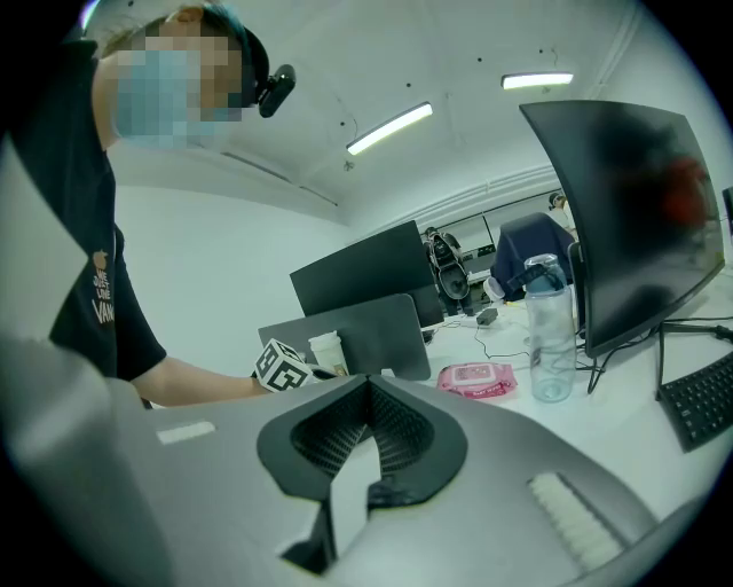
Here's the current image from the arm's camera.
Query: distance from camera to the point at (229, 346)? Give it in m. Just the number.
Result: 1.308
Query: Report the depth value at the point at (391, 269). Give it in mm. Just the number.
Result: 588
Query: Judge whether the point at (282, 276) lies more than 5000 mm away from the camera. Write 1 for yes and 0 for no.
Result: 0
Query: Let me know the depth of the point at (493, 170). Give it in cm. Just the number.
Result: 209.8
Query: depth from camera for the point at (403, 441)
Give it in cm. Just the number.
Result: 6.9
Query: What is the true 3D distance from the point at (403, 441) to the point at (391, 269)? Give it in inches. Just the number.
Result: 21.3
